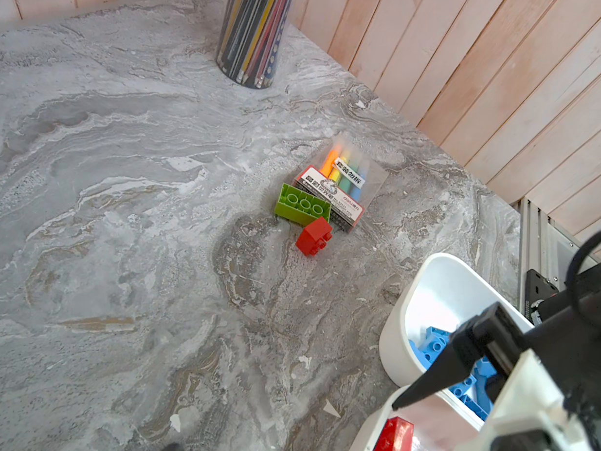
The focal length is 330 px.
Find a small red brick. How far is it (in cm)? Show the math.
Pixel: (314, 236)
Opposite edges: (299, 250), (329, 225)
Span in the image = sqrt((329 - 299)**2 + (250 - 225)**2) = 39 px
Physical span ~ 4.3 cm
Distance from the camera = focal length * physical span / span in the image = 330 * 4.3 / 39 = 36.4 cm
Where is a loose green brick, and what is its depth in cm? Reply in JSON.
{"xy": [302, 205], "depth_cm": 39.4}
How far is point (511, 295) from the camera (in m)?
0.535
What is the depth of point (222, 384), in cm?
28.0
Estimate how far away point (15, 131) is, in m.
0.300
